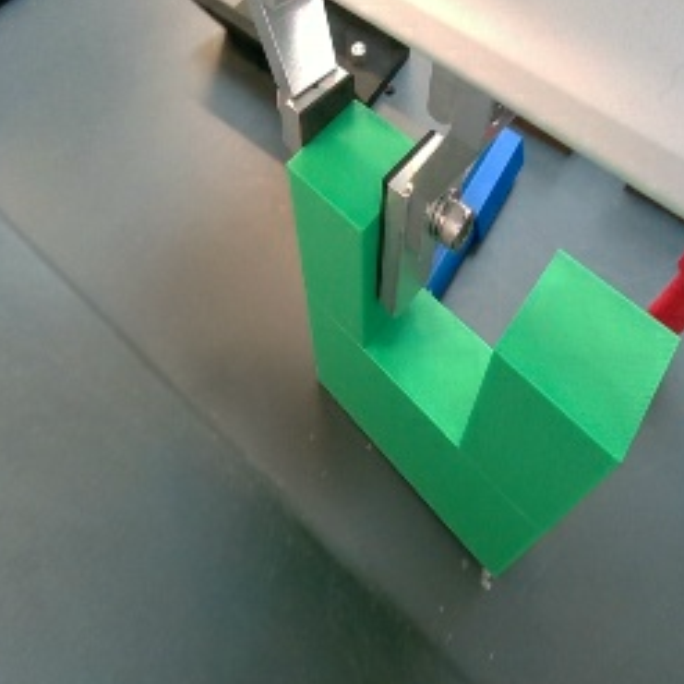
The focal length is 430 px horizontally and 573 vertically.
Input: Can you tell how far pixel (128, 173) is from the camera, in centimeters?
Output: approximately 25.7 cm
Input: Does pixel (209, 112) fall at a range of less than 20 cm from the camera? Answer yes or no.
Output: no
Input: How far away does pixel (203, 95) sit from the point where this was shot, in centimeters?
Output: approximately 28.3 cm
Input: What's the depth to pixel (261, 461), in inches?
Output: approximately 7.7 in
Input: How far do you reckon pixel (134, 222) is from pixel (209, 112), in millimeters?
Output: approximately 76 mm
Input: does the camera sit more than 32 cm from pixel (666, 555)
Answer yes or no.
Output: no
